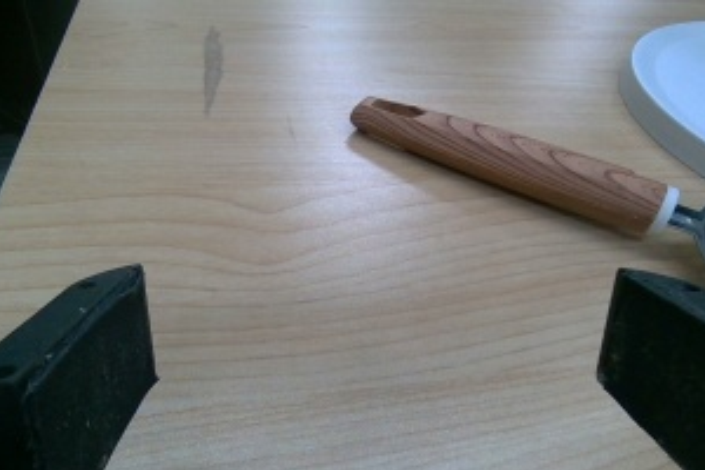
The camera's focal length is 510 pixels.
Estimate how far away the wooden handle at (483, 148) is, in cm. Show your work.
Physical size ≈ 12.0 cm
Endpoints: (358, 103), (667, 215)
Size in the image = √((667 − 358)² + (215 − 103)²) = 329 px
Distance = focal length × physical size ÷ size in the image = 510 × 12.0 ÷ 329 = 18.6 cm
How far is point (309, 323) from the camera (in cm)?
14.8
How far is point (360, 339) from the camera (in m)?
0.145
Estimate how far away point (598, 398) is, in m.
0.137
